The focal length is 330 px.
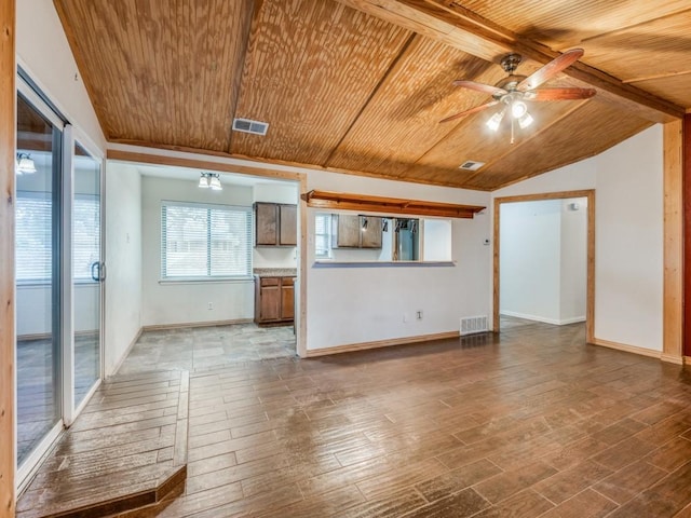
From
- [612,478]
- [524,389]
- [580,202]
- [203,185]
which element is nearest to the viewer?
[612,478]

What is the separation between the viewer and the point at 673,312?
4.07 m

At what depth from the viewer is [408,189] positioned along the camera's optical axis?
500 cm

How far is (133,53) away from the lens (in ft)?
8.20

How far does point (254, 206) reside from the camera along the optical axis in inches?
246

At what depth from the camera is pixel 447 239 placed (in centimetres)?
538

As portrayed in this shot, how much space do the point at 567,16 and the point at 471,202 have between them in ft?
11.0

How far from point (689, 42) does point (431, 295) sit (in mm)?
3679

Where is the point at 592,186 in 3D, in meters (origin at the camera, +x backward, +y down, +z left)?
(-4.86, -1.08, -3.65)

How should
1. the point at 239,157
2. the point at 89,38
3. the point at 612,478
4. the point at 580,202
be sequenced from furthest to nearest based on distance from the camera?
the point at 580,202
the point at 239,157
the point at 89,38
the point at 612,478

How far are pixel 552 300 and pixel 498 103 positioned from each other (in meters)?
4.85

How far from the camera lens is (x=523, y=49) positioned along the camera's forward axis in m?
2.56

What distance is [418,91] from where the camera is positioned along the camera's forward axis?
3154 mm

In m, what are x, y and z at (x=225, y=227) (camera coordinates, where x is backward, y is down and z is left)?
(-6.39, -0.62, 2.35)

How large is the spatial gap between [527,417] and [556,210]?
4860 millimetres

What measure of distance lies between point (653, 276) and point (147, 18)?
6.06 m

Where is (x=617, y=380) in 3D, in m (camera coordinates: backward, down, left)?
(-3.44, 1.27, -2.84)

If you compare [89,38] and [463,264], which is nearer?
[89,38]

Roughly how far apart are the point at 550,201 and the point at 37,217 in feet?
24.0

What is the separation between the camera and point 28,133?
1956 millimetres

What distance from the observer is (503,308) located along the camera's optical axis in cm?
723

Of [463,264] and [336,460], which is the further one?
[463,264]

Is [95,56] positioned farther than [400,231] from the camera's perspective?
No
